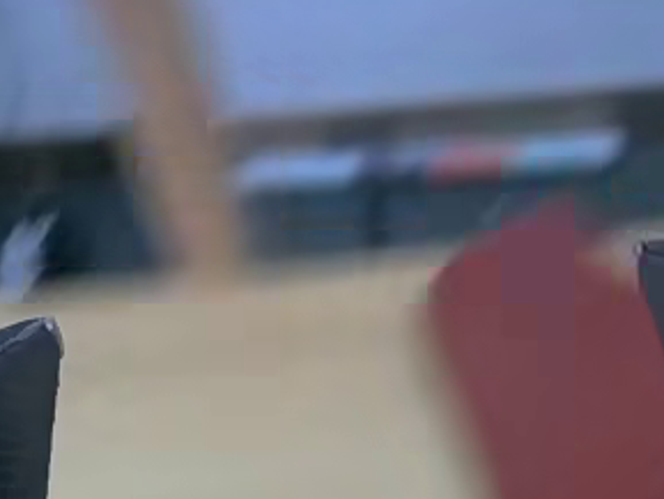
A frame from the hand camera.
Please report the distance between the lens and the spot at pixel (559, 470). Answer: Around 23.3 cm.
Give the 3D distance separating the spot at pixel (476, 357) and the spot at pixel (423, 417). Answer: Around 2.3 cm.
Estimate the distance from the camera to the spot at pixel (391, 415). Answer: Around 25.8 cm.
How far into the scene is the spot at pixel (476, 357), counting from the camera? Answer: Around 26.0 cm.
